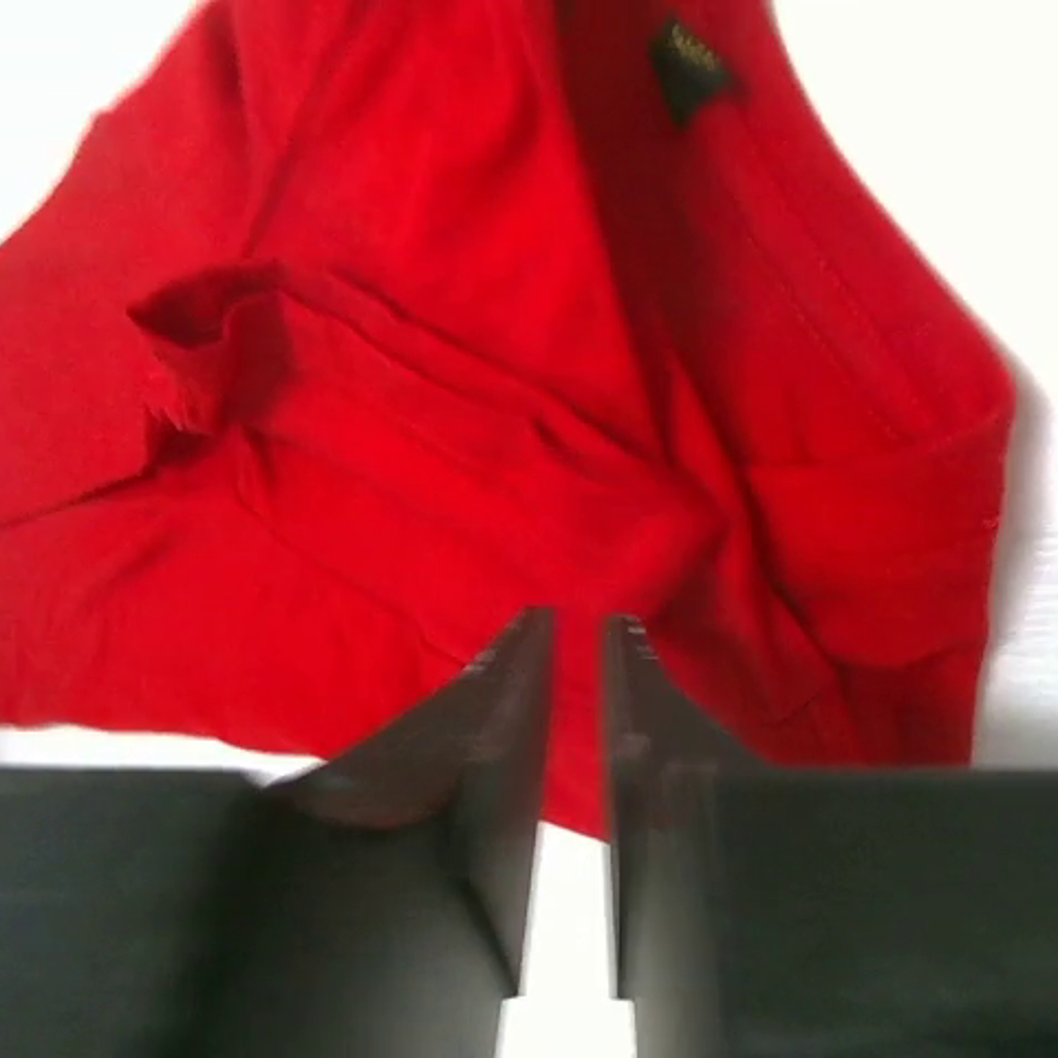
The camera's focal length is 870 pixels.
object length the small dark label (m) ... 0.015
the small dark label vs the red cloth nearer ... small dark label
